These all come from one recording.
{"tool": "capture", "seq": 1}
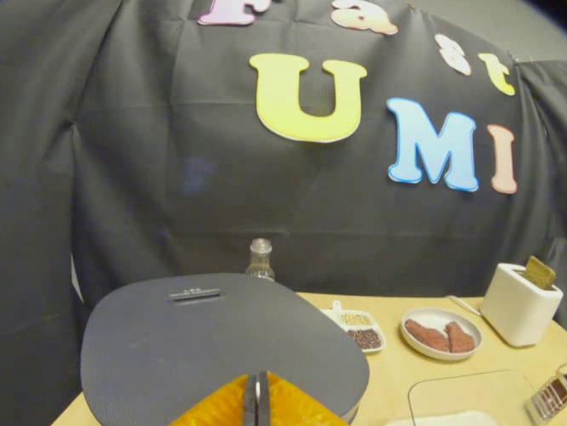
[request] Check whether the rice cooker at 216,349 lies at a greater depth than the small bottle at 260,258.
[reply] no
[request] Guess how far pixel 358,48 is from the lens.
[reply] About 0.722 meters.
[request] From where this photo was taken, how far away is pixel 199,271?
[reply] Maybe 0.791 meters.
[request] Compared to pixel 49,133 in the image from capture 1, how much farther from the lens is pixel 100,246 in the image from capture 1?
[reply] Pixel 100,246 in the image from capture 1 is 0.186 meters farther back.
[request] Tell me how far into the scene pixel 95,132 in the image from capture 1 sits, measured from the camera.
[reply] Close to 0.664 meters.
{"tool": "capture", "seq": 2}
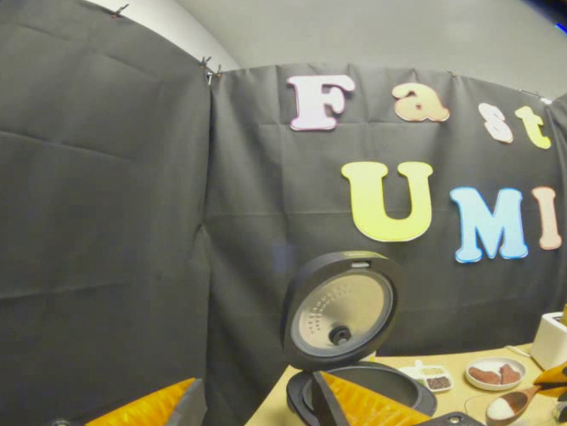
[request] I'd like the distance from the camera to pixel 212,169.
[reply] 1.103 meters, roughly.
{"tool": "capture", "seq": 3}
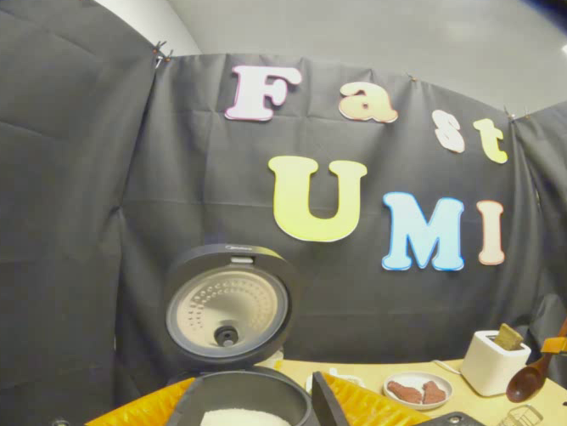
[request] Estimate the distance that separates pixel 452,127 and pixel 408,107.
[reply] Estimated: 0.233 meters.
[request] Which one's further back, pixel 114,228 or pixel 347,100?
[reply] Pixel 347,100 is further.
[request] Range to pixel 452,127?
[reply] 1.025 meters from the camera.
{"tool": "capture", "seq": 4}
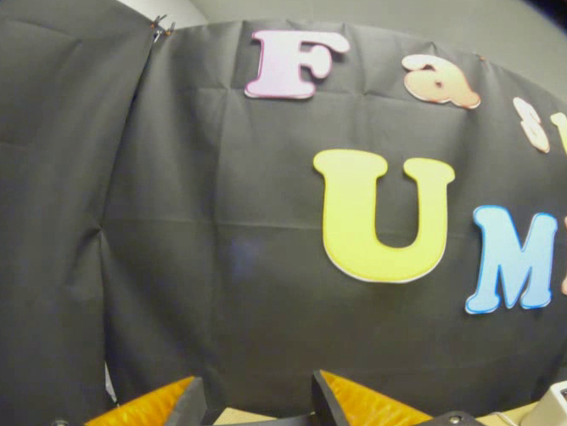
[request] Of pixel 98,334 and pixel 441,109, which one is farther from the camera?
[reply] Farther: pixel 441,109
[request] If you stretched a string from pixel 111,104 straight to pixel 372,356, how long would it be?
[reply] ~1.052 meters
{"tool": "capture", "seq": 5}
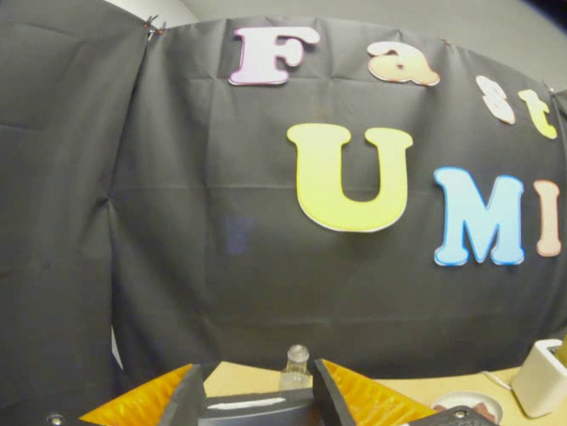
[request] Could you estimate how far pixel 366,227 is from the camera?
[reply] Depth: 0.689 meters.
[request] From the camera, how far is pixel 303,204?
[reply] About 0.717 meters.
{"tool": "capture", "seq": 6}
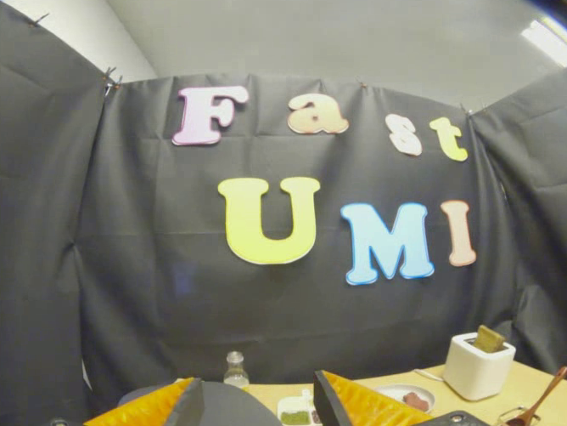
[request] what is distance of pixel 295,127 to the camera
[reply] That's 1.067 meters.
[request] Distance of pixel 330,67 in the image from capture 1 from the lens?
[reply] The depth is 0.724 meters.
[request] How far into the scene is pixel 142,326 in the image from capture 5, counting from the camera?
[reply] The depth is 0.712 meters.
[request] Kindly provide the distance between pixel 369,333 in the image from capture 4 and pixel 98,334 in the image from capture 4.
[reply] Roughly 0.690 meters in a straight line.
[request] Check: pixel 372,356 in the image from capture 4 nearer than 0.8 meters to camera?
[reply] yes
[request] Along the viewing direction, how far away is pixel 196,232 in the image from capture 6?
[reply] Roughly 0.890 meters.
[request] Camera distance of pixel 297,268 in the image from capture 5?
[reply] Roughly 0.701 meters.
